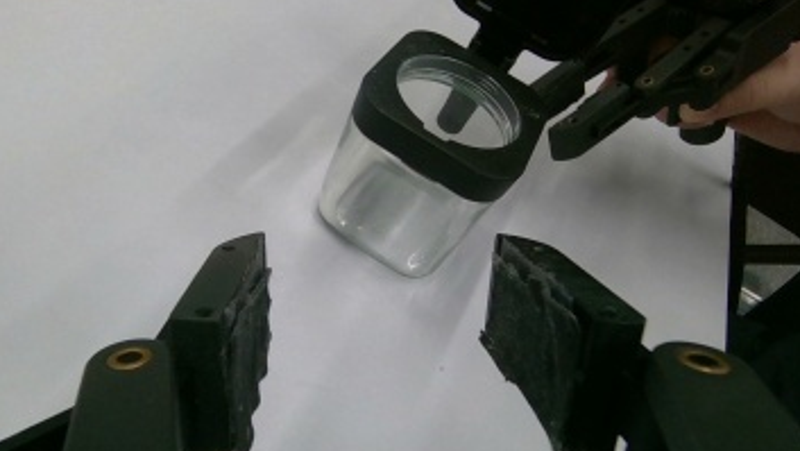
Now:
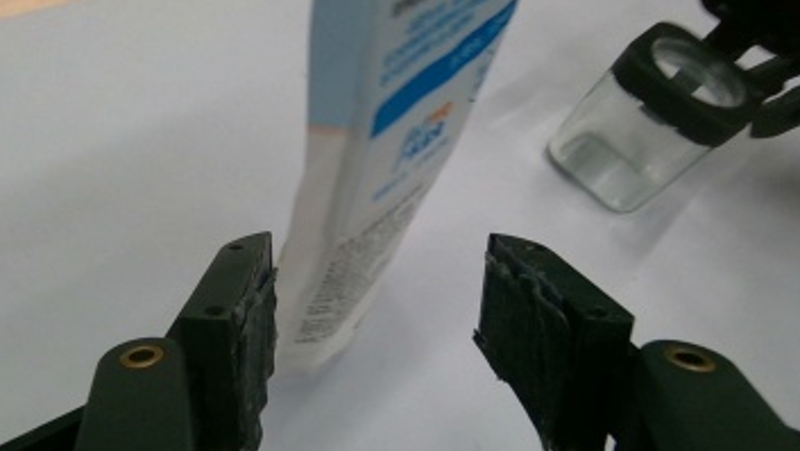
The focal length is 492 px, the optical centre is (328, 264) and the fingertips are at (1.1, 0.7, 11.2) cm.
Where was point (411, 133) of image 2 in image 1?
out of view
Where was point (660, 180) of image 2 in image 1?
[455, 231]
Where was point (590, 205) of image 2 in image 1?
[379, 273]
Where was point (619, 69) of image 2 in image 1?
[360, 113]
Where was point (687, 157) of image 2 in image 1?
[470, 213]
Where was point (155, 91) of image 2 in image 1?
out of view
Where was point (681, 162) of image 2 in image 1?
[465, 217]
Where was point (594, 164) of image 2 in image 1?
[382, 214]
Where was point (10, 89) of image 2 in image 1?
out of view
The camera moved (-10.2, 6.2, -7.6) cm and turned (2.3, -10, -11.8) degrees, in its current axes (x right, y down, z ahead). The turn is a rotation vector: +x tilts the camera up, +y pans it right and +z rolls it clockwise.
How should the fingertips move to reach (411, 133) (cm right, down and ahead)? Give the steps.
Same point in image 1: out of view, so can't triangulate
Depth by eye ≈ 11.6 cm
Right of the camera = (x - centre x) × depth / focal length = (411 - 328) × 11.6 / 492 = 2.0 cm
Down from the camera = (y - centre y) × depth / focal length = (133 - 264) × 11.6 / 492 = -3.1 cm
Offset = (right, down, depth) - fingertips = (2.0, -3.1, 11.6) - (1.1, 0.7, 11.2) = (0.9, -3.8, 0.4) cm
Between the fingers? no
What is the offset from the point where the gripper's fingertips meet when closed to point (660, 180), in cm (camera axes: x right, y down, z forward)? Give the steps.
Same point in image 1: (455, 231)
Lens distortion: small
Without the rotation = (455, 231) rotated by (-2.3, 10, 11.8) degrees = (554, 287)
Shift in y = 287 - 180 = 107 px
Pixels from centre = 287 - 264 = 23 px
Depth = (focal length × move down - pixels from centre × move ahead) / shift = (492 × 6.2 - 23 × (-7.6)) / 107 = (3050.4 - (-174.8)) / 107 = 3225.2 / 107 = 30.1 cm
Right of the camera ≈ 20.5 cm
Down from the camera ≈ -5.2 cm
Offset = (right, down, depth) - fingertips = (20.5, -5.2, 30.1) - (1.1, 0.7, 11.2) = (19.4, -5.9, 18.9) cm
Between the fingers? no
